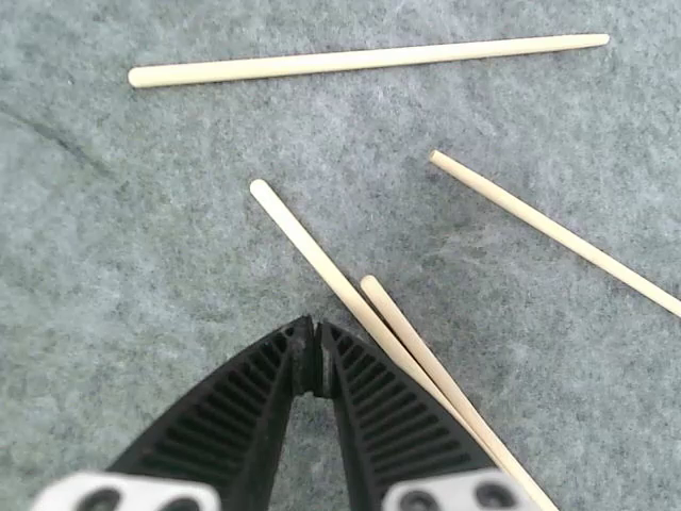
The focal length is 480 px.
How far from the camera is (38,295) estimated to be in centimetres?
12.7

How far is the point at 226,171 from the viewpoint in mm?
150

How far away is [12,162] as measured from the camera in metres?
0.13

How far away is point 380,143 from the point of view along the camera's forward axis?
0.17 meters

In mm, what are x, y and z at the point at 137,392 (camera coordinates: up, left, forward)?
(-37, 58, 132)

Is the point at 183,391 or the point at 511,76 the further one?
the point at 511,76

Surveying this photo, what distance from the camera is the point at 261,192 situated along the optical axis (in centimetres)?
15.1

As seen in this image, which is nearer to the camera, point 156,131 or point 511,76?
point 156,131

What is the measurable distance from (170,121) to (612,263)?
0.17m

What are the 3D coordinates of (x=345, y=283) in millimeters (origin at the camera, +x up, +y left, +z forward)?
(-9, 2, 154)

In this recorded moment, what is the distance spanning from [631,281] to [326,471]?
0.468 feet

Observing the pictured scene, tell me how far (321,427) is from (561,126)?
0.502 feet

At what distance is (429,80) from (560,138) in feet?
0.20

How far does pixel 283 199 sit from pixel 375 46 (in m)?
0.07

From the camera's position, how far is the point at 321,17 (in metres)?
0.17

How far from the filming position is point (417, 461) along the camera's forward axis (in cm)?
8.5

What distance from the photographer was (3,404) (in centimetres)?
12.1

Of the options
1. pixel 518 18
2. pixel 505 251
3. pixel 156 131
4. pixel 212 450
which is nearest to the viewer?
pixel 212 450

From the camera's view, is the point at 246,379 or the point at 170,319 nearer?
the point at 246,379

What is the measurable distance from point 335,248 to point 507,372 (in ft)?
0.25

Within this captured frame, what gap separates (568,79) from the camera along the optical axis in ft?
0.68

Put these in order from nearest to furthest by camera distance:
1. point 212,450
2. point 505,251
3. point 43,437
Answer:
point 212,450 → point 43,437 → point 505,251

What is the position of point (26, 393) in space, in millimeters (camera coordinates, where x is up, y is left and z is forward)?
(-35, 83, 123)
